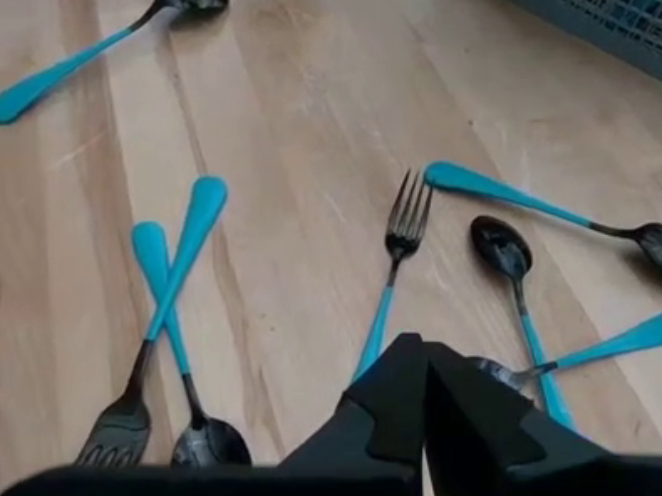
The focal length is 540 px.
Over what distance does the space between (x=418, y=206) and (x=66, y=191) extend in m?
0.21

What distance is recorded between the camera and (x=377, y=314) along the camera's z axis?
0.972 feet

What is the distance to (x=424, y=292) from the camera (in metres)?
0.31

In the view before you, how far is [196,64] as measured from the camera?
40.1cm

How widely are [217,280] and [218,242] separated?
2.6cm

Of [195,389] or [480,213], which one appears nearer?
[195,389]

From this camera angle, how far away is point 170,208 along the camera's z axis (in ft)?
1.07

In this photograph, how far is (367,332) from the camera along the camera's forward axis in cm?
29.1

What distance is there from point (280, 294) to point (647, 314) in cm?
21.6

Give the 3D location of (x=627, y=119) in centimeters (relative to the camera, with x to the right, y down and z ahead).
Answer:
(23.0, -9.9, 40.4)

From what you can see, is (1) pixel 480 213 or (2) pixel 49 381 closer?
(2) pixel 49 381

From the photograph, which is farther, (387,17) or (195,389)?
(387,17)

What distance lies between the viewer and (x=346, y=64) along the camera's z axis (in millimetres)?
415

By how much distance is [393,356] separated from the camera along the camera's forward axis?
0.09m

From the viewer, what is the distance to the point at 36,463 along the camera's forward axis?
24.5 centimetres

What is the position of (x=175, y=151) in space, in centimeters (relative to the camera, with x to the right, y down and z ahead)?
(-9.8, -6.1, 35.3)

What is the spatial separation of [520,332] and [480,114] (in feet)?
0.58
